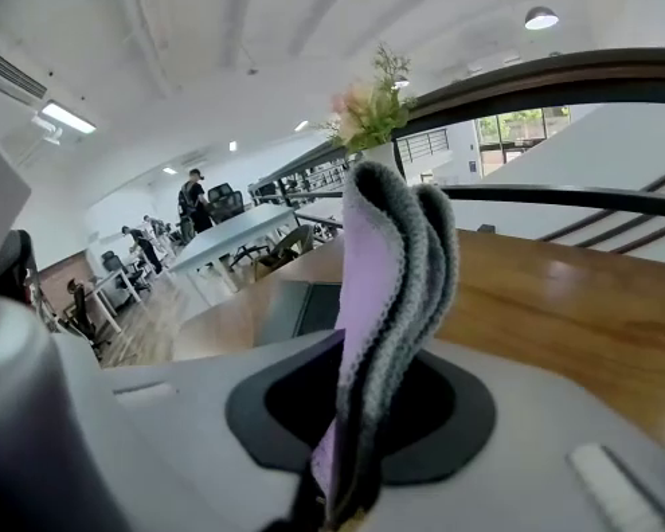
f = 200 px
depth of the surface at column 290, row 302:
252 mm
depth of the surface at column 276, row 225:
1218 mm
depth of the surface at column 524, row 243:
265 mm
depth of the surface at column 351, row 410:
78 mm
